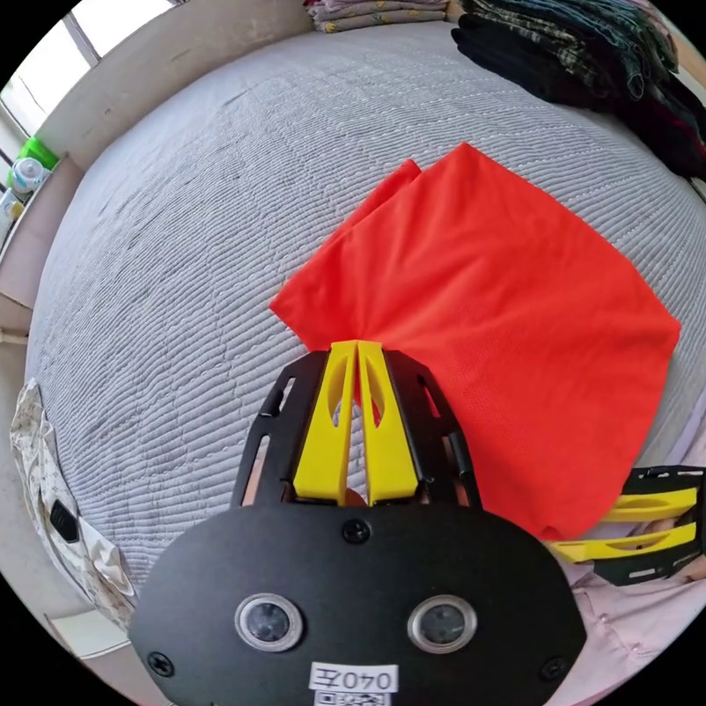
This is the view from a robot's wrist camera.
(1) Please report how much more distance separates the camera from the surface at (209, 446) than from the surface at (286, 464). [inches] Write numbers in words.
Solution: Four inches.
(2) Work out which of the surface at (231, 282) and the surface at (164, 262) is closer to the camera.
Solution: The surface at (231, 282).
(3) How far off is the surface at (210, 193) from whoever took this picture (inches)? Write numbers in words.
Solution: Eleven inches.
(4) What's the depth of the surface at (444, 150) in this frame (inches)? Write numbers in words.
Solution: Nine inches.
(5) The surface at (210, 193) from the surface at (209, 446), distance (inches)? Write numbers in words.
Solution: Thirteen inches.
(6) I'd like the distance from the camera to the surface at (518, 191). [inches] Write numbers in words.
Solution: Seven inches.
